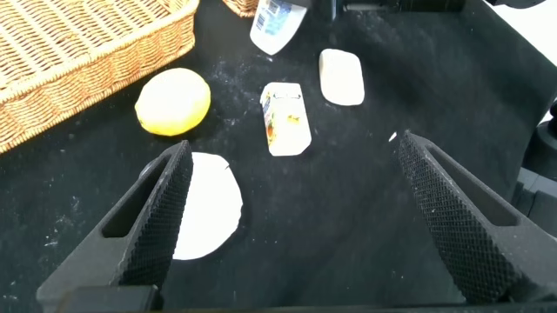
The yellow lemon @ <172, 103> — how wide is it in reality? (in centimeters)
7.8 centimeters.
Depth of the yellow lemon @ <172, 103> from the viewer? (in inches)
11.0 inches.
